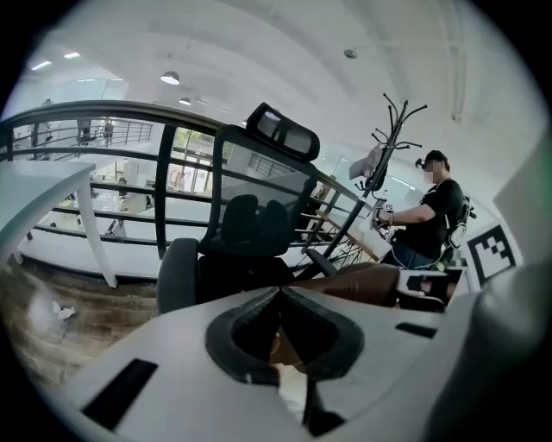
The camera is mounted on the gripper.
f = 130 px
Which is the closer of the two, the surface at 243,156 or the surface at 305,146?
the surface at 243,156
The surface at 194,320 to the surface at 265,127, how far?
586 millimeters
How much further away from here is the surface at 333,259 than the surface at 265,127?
1350 millimeters
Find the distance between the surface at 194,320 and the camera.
50 millimeters
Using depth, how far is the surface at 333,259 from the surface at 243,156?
1839 millimeters
